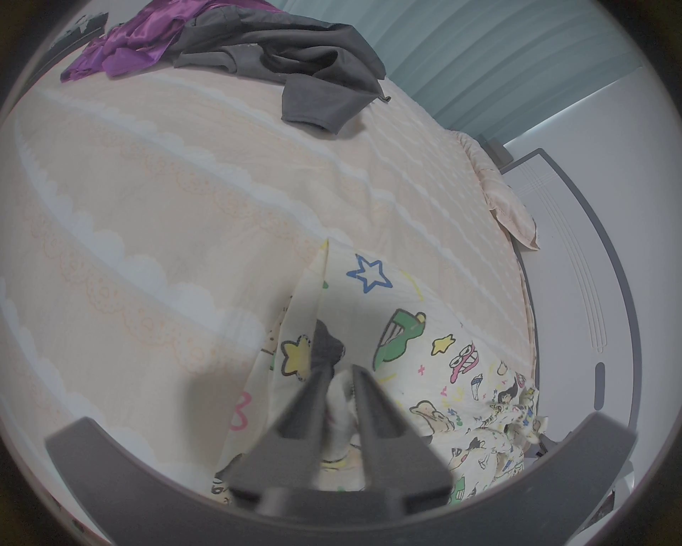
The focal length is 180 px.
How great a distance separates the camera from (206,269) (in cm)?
7.7

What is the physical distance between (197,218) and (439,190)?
329 mm

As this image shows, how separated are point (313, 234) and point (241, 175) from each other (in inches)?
2.40

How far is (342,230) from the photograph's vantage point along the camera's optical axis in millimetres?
129

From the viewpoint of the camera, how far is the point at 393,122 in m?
0.288

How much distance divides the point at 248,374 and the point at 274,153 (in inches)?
5.67

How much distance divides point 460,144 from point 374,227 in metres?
1.005

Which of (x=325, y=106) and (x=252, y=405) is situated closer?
(x=252, y=405)

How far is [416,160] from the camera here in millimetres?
264

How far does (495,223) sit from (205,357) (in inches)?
32.13

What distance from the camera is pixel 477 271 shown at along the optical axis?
0.847ft

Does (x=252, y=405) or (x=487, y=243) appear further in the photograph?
(x=487, y=243)

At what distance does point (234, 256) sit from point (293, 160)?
8.9 cm

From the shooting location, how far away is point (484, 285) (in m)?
0.262

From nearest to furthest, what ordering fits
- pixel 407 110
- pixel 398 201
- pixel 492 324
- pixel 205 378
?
pixel 205 378 → pixel 398 201 → pixel 492 324 → pixel 407 110

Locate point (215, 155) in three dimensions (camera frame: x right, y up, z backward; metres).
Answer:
(-0.082, 0.077, -0.093)

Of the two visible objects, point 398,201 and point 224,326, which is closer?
point 224,326

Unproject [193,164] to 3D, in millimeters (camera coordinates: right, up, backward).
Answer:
(-91, 67, -84)

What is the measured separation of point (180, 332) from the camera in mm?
63

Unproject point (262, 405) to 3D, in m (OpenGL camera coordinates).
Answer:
(-0.037, -0.062, -0.071)

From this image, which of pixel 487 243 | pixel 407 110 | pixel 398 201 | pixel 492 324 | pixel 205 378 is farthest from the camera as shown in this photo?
pixel 407 110

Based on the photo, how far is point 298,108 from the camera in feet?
0.431

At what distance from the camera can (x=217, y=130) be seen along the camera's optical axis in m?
0.098
